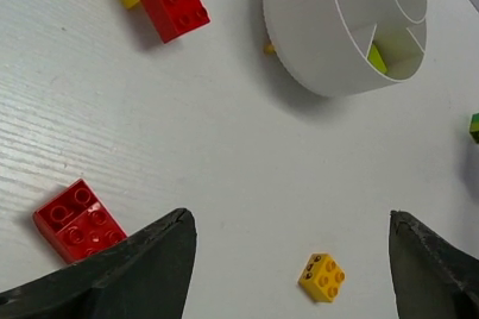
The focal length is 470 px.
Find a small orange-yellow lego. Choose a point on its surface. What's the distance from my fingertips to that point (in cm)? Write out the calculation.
Where the fingertips would meet: pixel (290, 221), depth ~ 14.9 cm
Small orange-yellow lego: pixel (322, 277), depth ~ 40.8 cm
Forward = object depth - fingertip depth = 40.8 - 14.9 = 25.9 cm
Right of the fingertips ~ 1.9 cm
Down from the fingertips ~ 7.9 cm
Total distance = sqrt(forward**2 + right**2 + down**2) = sqrt(25.9**2 + 1.9**2 + 7.9**2) = 27.1 cm
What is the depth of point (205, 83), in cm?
36.5
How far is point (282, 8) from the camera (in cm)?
37.8
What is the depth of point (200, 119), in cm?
35.7
